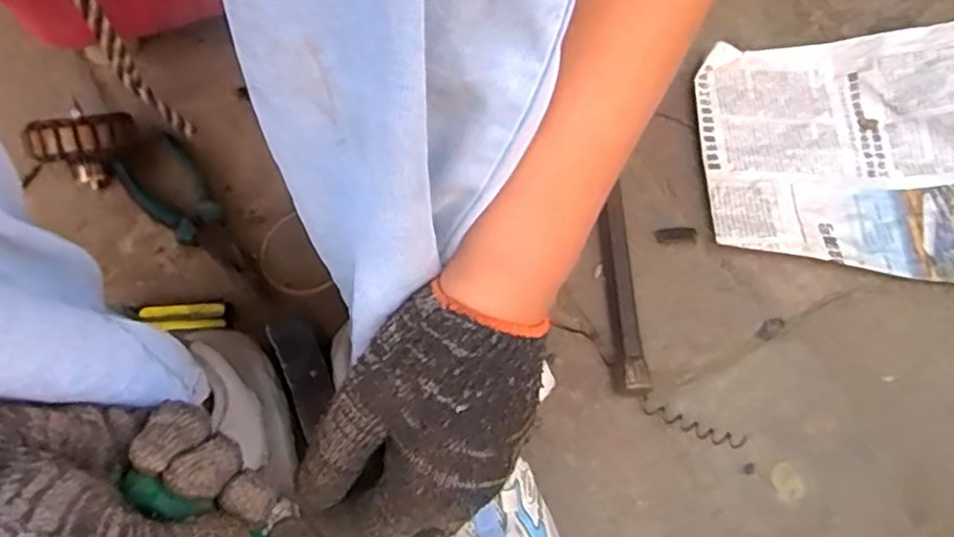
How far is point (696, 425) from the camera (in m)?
0.45
